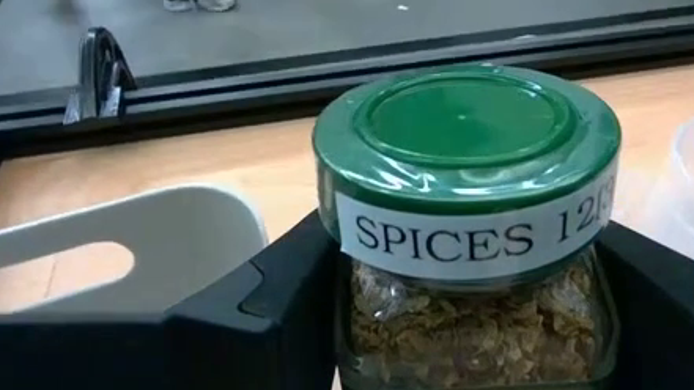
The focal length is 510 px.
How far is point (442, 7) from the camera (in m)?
2.262
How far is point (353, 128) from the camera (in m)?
0.080
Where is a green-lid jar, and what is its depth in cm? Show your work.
Pixel: (465, 150)
Endpoints: (320, 177), (614, 177)
Apparent span = 614 − 320 = 294 px
Physical span ≈ 4.1 cm
Depth = focal length × physical span ÷ apparent span = 510 × 4.1 ÷ 294 = 7.1 cm
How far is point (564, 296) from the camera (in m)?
0.076
